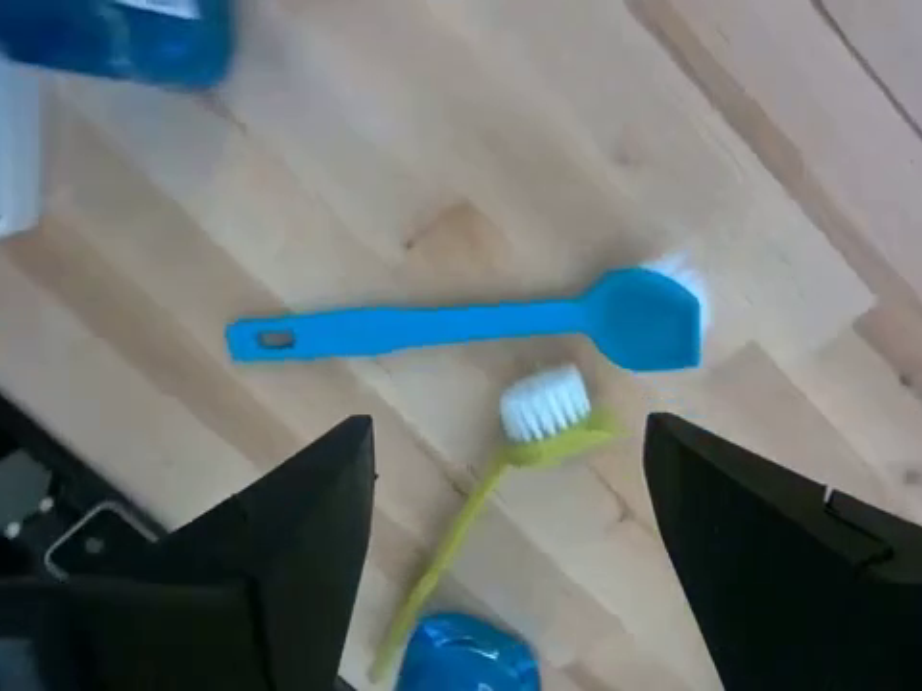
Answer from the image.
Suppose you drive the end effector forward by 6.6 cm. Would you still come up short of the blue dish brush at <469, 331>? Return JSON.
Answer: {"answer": true}
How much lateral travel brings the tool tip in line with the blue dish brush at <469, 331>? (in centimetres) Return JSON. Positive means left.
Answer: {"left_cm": 0.9}
